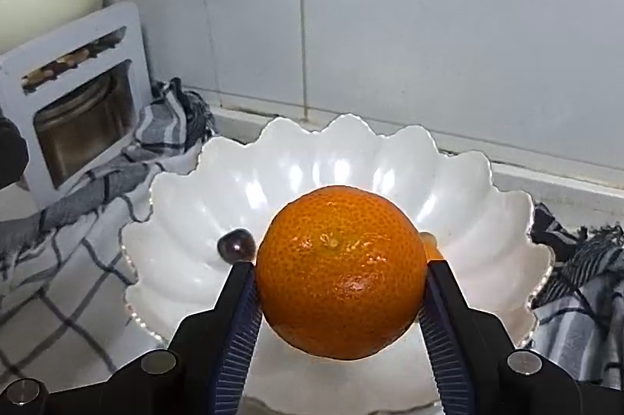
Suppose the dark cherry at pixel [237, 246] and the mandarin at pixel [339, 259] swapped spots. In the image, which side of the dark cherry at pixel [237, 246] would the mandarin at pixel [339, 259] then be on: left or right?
left
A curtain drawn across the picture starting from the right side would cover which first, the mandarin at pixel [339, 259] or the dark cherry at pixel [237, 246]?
the mandarin
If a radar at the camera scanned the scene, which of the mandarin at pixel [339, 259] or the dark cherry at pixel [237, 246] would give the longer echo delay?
the dark cherry
